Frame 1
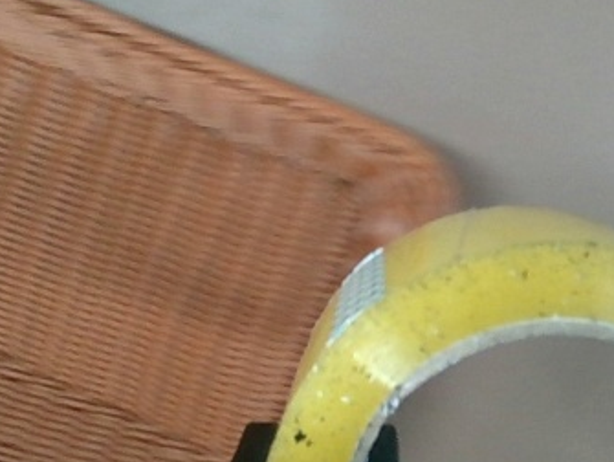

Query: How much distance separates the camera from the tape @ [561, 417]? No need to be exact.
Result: 38 centimetres
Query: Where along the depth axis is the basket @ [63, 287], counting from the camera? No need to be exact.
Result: 41 centimetres
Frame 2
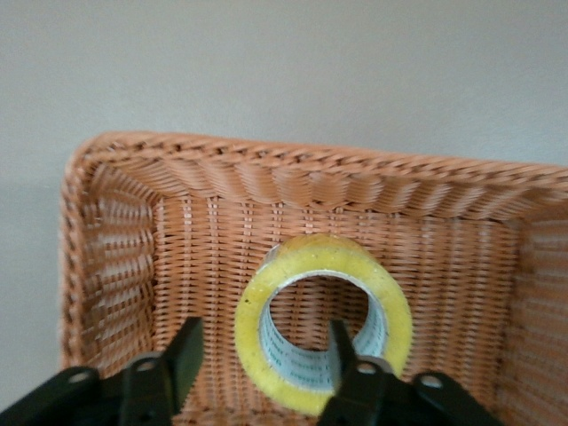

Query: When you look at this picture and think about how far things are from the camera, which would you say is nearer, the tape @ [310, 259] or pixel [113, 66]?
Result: The tape @ [310, 259]
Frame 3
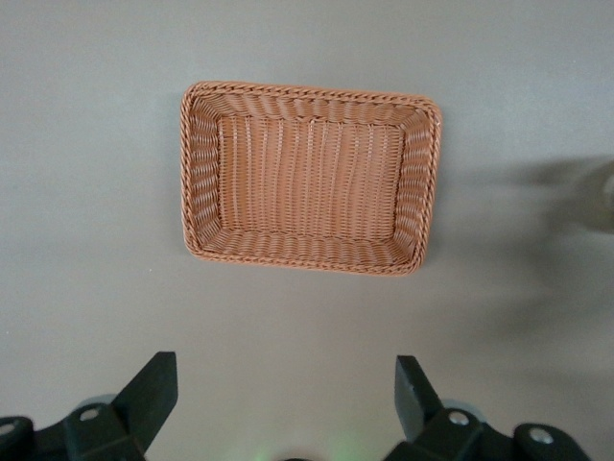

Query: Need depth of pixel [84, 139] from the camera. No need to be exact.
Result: 57 centimetres
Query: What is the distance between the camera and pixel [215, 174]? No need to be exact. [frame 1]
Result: 38 centimetres
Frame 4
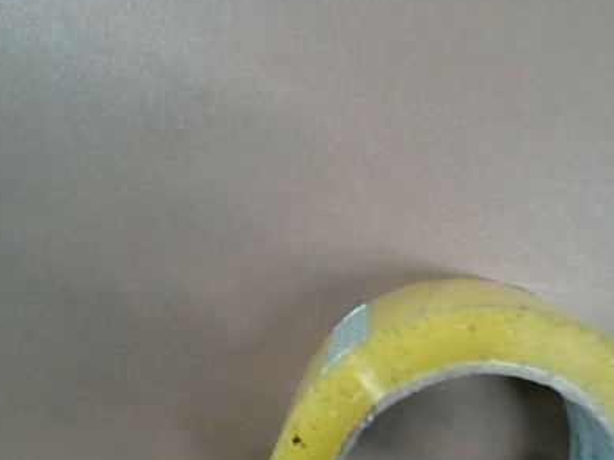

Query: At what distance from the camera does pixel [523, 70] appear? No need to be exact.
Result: 18 centimetres
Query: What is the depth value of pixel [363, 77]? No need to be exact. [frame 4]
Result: 19 centimetres
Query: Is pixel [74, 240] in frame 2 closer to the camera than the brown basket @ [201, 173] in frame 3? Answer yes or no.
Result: Yes
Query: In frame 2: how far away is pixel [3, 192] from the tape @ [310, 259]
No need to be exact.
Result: 25 centimetres
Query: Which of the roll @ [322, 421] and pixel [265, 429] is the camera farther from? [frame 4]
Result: Pixel [265, 429]
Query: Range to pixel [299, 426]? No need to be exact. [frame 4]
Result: 14 centimetres
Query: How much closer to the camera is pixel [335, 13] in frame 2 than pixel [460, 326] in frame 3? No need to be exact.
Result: 36 centimetres
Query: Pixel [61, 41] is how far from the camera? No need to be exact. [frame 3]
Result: 53 centimetres
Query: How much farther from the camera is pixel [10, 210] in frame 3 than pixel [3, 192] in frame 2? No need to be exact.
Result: 33 centimetres
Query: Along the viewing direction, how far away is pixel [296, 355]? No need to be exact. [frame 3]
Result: 63 centimetres
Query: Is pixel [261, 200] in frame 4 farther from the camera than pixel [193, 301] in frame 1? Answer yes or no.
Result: No
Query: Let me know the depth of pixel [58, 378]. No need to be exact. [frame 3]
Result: 66 centimetres
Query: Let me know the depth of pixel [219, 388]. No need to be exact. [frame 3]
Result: 66 centimetres
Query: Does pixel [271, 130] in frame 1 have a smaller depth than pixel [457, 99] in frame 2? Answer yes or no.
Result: No
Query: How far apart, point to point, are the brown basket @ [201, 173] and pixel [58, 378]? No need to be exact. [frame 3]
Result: 47 centimetres
